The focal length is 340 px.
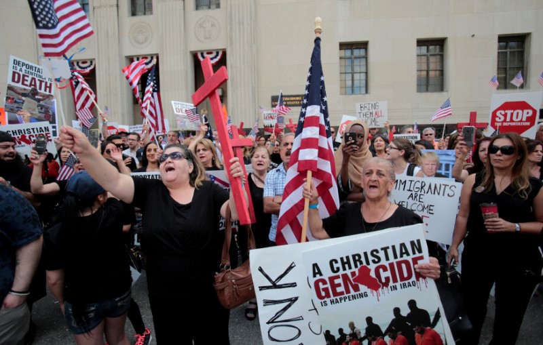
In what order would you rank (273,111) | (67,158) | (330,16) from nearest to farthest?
(67,158), (273,111), (330,16)

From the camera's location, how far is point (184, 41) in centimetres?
1859

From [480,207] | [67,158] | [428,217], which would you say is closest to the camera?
[480,207]

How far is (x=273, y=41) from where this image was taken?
1811cm

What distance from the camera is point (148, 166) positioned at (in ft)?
16.9

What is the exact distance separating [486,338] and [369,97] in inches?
623

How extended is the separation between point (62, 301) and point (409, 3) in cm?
1971

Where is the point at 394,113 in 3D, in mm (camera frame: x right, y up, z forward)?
(6556, 3143, 17906)

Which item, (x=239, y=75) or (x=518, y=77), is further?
(x=239, y=75)

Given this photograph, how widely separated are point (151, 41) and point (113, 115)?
15.4 ft

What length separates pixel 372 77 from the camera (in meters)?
17.9

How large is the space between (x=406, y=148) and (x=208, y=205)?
2.94 m

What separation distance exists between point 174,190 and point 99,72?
19.7 metres

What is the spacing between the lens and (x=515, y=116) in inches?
228

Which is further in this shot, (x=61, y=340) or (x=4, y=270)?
(x=61, y=340)

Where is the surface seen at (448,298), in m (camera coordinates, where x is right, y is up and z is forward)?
(1.22, -0.87, 2.33)

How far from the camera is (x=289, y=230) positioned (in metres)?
3.07

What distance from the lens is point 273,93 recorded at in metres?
18.3

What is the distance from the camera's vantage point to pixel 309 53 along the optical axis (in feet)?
58.3

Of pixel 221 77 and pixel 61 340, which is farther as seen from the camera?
pixel 61 340

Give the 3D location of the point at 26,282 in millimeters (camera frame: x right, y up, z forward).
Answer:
(-1554, -701, 2131)

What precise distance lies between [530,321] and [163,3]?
2030 centimetres

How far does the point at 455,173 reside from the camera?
4.31 m
